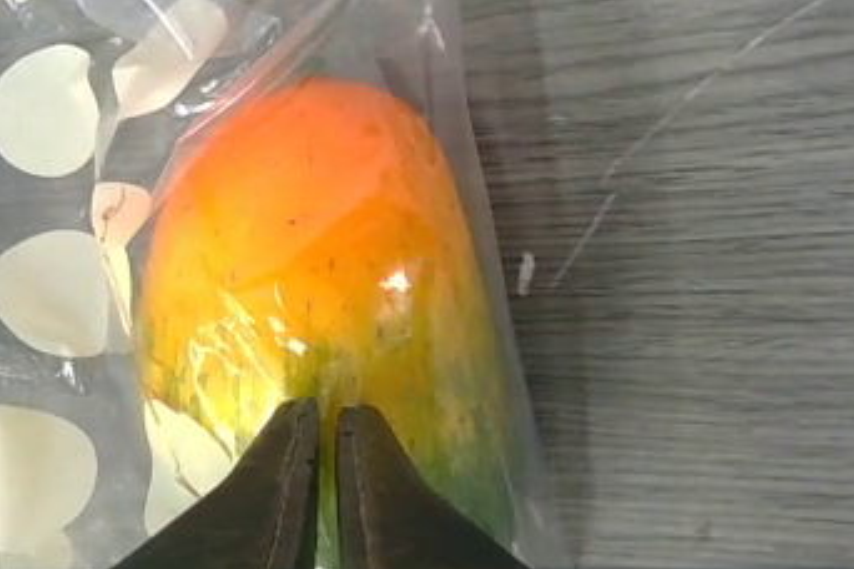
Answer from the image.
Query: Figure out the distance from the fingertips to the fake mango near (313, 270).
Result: approx. 2.4 cm
